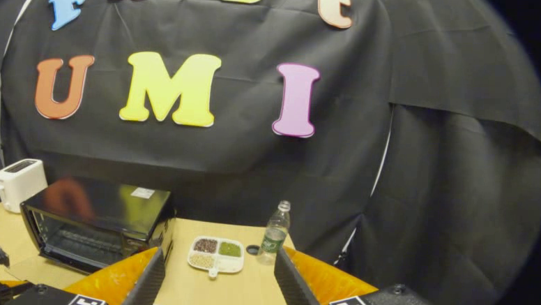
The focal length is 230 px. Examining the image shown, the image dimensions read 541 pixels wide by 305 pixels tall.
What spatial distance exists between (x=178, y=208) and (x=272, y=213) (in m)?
0.345

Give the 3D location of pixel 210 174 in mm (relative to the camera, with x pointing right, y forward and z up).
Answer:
(-201, 738, -83)

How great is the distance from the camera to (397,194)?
72.8cm

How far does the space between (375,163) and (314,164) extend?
27.4 centimetres

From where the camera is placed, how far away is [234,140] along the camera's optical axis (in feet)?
2.411

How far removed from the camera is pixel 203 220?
0.761 m

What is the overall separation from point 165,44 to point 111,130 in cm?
39.7

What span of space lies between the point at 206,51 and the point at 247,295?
2.682 feet

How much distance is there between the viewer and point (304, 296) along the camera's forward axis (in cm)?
8.6

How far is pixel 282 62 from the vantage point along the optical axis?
723mm

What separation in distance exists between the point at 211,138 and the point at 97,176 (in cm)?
46.4

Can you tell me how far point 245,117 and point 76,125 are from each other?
2.072ft

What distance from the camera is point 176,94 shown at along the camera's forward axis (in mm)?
678

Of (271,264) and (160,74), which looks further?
(160,74)

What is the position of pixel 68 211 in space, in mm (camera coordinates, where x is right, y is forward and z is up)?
(-387, 290, -129)

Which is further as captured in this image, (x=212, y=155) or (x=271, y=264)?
(x=212, y=155)

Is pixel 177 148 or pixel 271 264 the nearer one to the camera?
pixel 271 264

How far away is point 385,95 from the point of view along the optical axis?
800mm

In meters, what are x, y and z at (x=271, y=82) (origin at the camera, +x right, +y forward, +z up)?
(0.013, 0.727, 0.268)

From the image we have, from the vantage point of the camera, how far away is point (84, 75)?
0.560 metres

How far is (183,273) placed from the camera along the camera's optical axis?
0.435 metres
